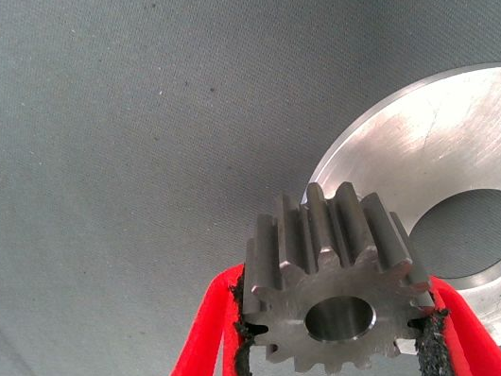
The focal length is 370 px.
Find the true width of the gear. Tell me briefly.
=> That'd be about 3.6 cm.
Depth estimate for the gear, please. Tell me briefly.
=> 7.4 cm or so.
